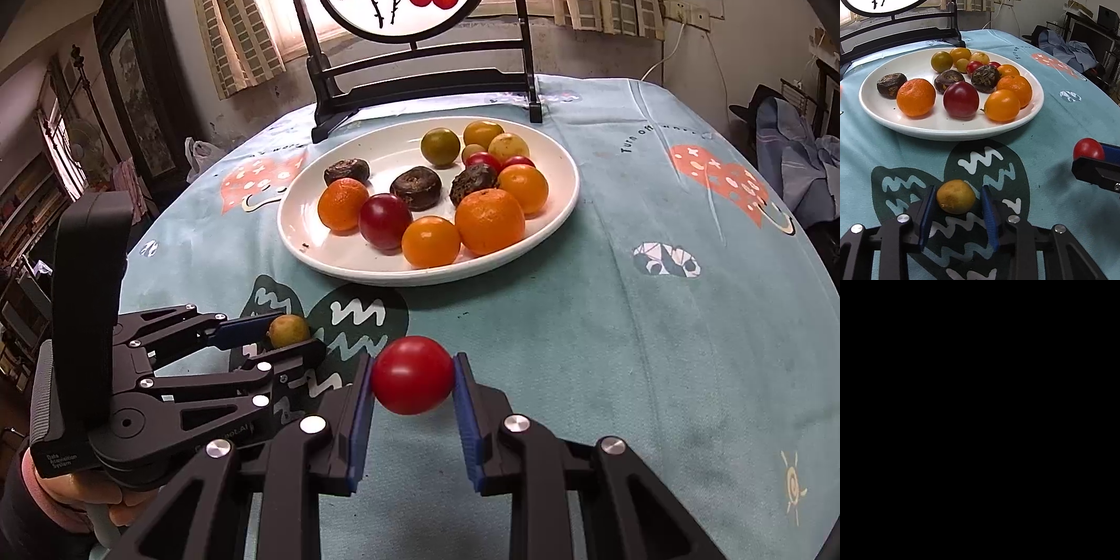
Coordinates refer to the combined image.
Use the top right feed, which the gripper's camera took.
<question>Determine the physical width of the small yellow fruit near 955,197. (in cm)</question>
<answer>2.7 cm.</answer>
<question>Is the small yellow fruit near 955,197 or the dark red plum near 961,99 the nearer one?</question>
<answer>The small yellow fruit.</answer>
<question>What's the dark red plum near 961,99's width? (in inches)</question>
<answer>1.5 in.</answer>
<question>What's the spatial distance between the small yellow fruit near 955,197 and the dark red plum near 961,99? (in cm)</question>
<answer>9.6 cm.</answer>
